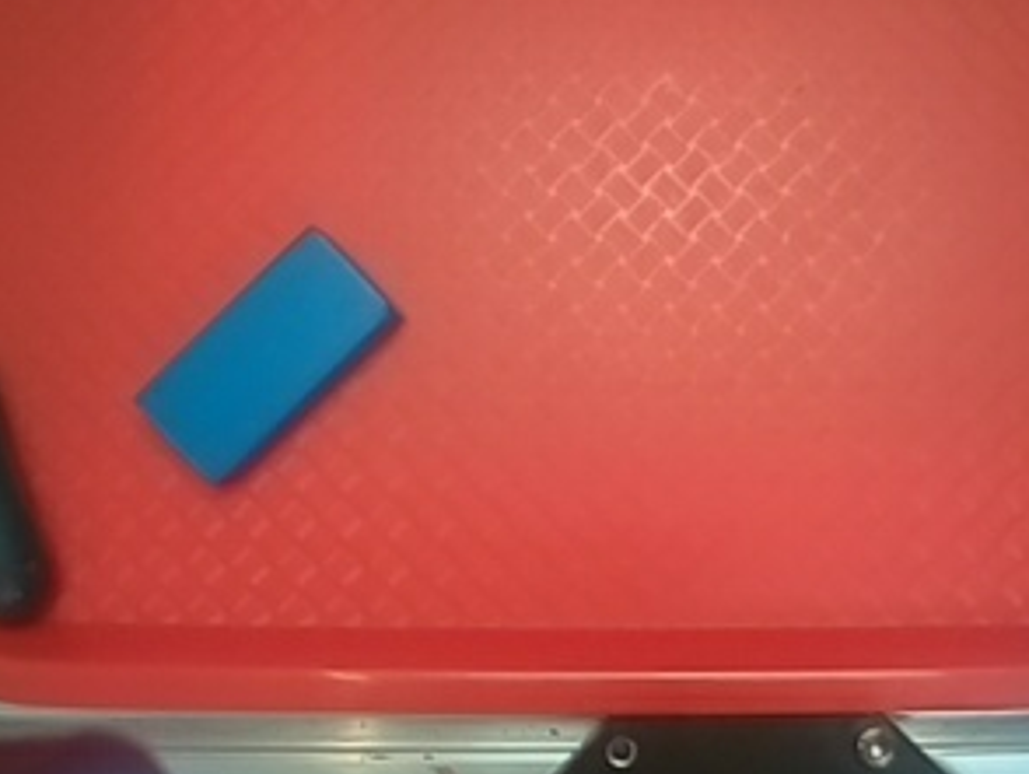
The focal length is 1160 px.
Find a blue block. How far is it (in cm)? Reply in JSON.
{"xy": [271, 355], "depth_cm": 30.1}
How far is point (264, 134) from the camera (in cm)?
31.5
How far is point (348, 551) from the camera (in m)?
0.307
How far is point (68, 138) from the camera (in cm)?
31.5
